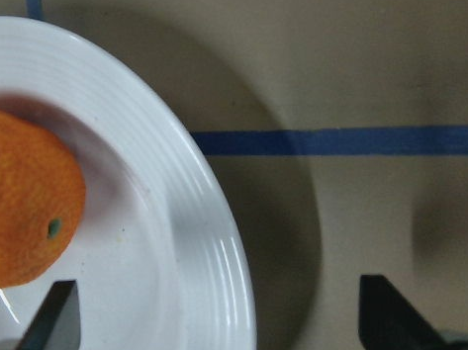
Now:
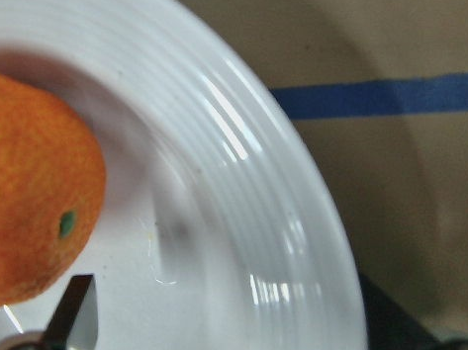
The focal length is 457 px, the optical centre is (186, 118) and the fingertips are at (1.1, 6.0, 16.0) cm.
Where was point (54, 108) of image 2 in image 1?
[47, 142]
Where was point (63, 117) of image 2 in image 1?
[54, 149]
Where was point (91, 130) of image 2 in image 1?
[75, 158]
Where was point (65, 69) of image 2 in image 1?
[58, 111]
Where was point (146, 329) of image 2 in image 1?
[113, 314]
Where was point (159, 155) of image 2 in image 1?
[127, 179]
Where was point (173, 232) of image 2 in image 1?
[135, 238]
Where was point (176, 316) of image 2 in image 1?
[136, 304]
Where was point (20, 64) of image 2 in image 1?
[24, 106]
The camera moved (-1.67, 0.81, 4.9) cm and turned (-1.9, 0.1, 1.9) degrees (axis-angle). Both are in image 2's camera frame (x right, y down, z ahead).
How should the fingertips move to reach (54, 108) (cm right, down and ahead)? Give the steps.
In image 1: (47, 142)
Lens distortion: small
Corrected for the turn = (47, 142) rotated by (1.9, -0.1, -1.9) degrees = (47, 131)
Shift in y = 131 - 108 = 23 px
Pixels from centre = 131 - 118 = 13 px
Depth = (focal length * move down - pixels from centre * move ahead) / shift = (457 * 0.81 - 13 * 4.9) / 23 = (370.17 - 63.7) / 23 = 306.47 / 23 = 13.3 cm
Right of the camera = (x - centre x) * depth / focal length = (54 - 186) * 13.3 / 457 = -3.8 cm
Down from the camera = (y - centre y) * depth / focal length = (108 - 118) * 13.3 / 457 = -0.3 cm
From the fingertips = (right, down, depth) - fingertips = (-3.8, -0.3, 13.3) - (1.1, 6.0, 16.0) = (-4.9, -6.3, -2.7) cm
If I closed now, would that point be between the fingertips? no
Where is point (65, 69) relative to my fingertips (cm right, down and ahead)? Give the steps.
In image 1: (58, 111)
Lens distortion: small
Corrected for the turn = (58, 111) rotated by (1.9, -0.1, -1.9) degrees = (57, 100)
Shift in y = 100 - 69 = 31 px
Pixels from centre = 100 - 118 = -18 px
Depth = (focal length * move down - pixels from centre * move ahead) / shift = (457 * 0.81 - (-18) * 4.9) / 31 = (370.17 - (-88.2)) / 31 = 458.37 / 31 = 14.8 cm
Right of the camera = (x - centre x) * depth / focal length = (65 - 186) * 14.8 / 457 = -3.9 cm
Down from the camera = (y - centre y) * depth / focal length = (69 - 118) * 14.8 / 457 = -1.6 cm
From the fingertips = (right, down, depth) - fingertips = (-3.9, -1.6, 14.8) - (1.1, 6.0, 16.0) = (-5.0, -7.6, -1.2) cm
If I closed now, would that point be between the fingertips? no
